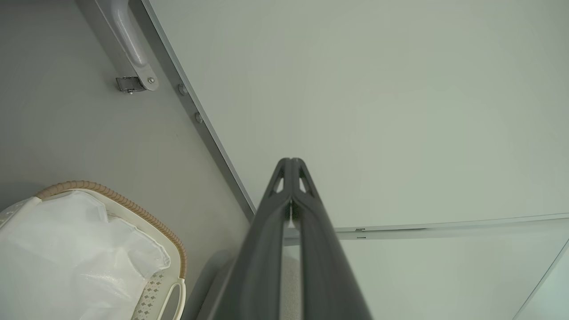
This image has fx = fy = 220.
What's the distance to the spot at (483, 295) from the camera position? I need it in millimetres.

Its depth is about 912 mm.

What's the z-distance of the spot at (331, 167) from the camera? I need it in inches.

Its depth is about 27.0 in.

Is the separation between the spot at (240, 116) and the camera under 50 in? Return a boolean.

True

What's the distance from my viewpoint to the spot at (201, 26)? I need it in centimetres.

Its depth is about 51.9 cm.

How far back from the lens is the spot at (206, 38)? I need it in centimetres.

Roughly 53.4 cm from the viewpoint.

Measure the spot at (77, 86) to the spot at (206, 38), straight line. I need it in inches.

Approximately 11.5 in.

